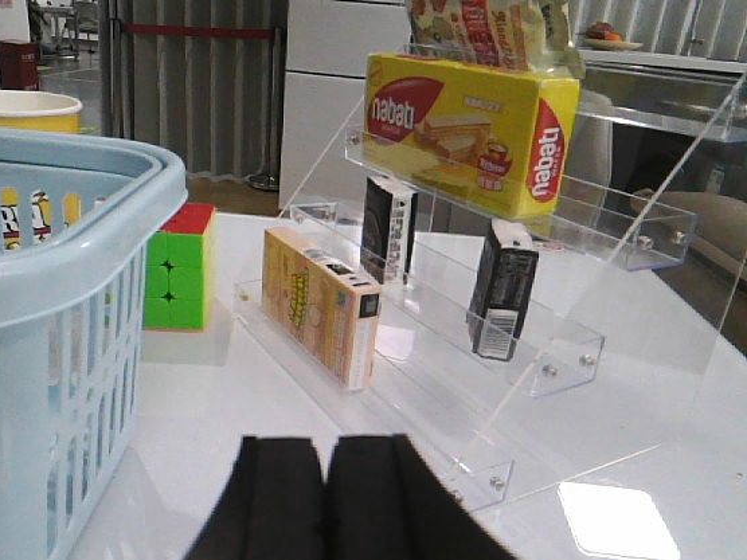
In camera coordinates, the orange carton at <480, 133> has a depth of 46.5 centimetres.
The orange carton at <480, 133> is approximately 9.0 centimetres in width.
